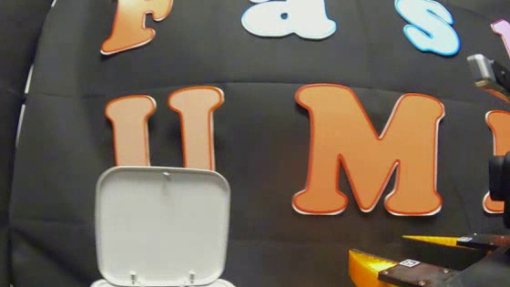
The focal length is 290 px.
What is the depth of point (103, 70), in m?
0.75
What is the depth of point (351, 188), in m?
0.60
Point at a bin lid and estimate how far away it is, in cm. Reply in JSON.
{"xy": [164, 205], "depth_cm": 44.2}
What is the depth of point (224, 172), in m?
0.67
